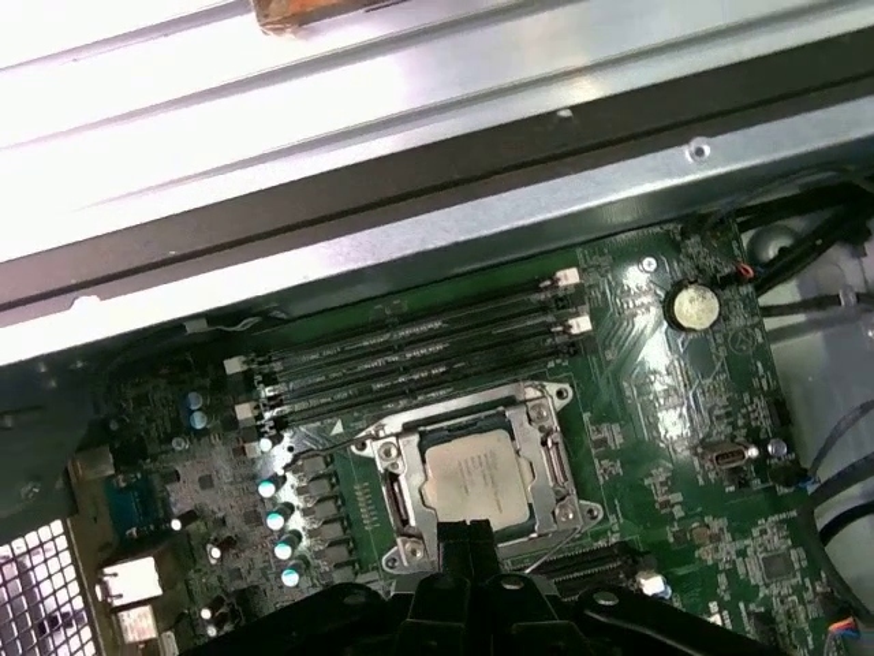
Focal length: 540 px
Operator: When the coin battery at (x=693, y=305) is spotted before the cpu during a straight side-to-side glance across the photo, toward which side, left or right, is the glance moving?
Robot: Left
Operator: If the screen darkens row by row starting at the bottom, which of the cpu or the coin battery at (x=693, y=305) goes dark first?
Robot: The cpu
Operator: To pan the camera from the cpu toward the coin battery at (x=693, y=305), which way should it turn, left or right?
Robot: Right
Operator: Using screen coordinates where y increases downward, is the dy needed to move a cursor from the coin battery at (x=693, y=305) to the cpu negative or positive?
Robot: Positive
